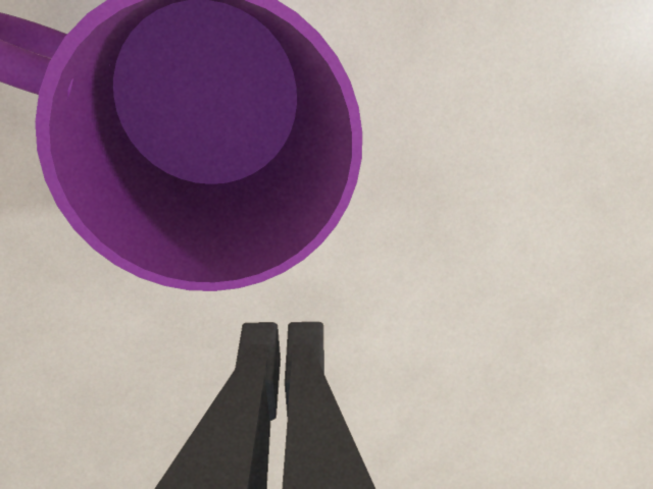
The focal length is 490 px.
1. What is the true 3D distance from the mug seen at (x=191, y=134) to point (x=201, y=83)?
2.3 centimetres.
2. What's the z-distance of the mug seen at (x=191, y=134) from the camera?
21.3 centimetres.
3. the depth at point (x=201, y=83)?
20.5 centimetres.
4. please estimate depth for point (x=372, y=342)
29.0 centimetres.
5. is point (x=491, y=330) more distant from the lens than point (x=62, y=147)
(Y/N)
Y.
6. How much distance separates the camera from point (x=483, y=373)?
32.2 centimetres.
